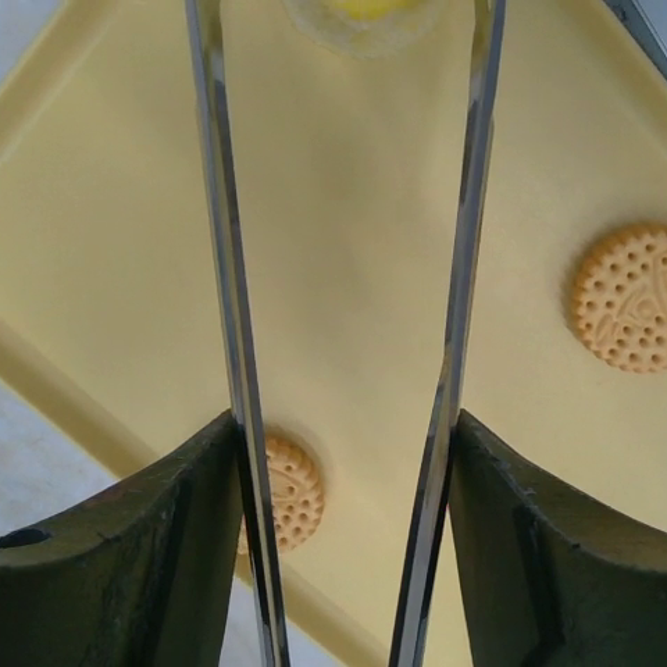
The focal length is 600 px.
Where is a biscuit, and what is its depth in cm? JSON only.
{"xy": [651, 285], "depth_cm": 19.0}
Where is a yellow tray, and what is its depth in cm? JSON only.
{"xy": [61, 270], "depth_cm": 20.8}
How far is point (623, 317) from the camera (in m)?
0.19
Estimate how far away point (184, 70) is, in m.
0.19
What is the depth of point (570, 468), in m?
0.22
